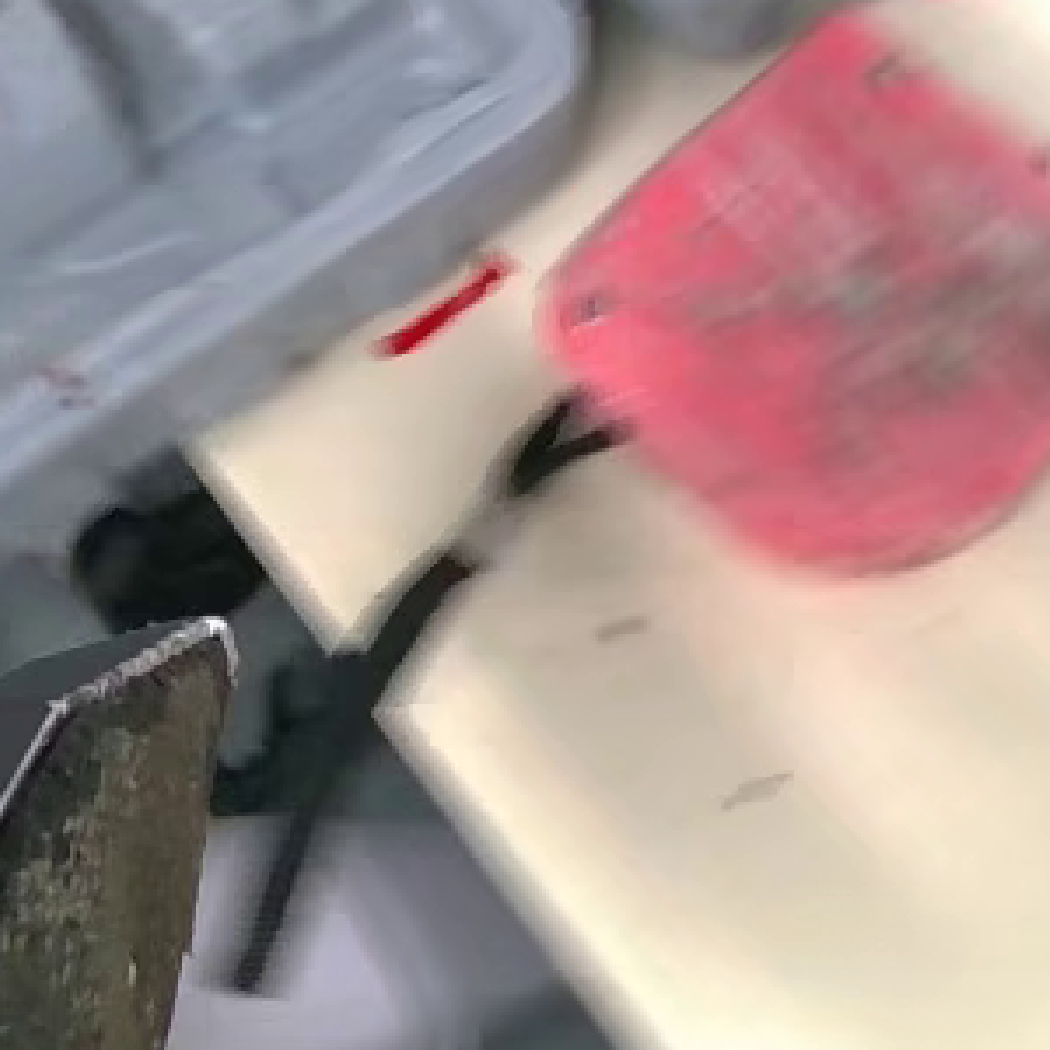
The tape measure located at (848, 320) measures 5.8 centimetres across.
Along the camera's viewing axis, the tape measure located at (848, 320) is 15.5 centimetres out.
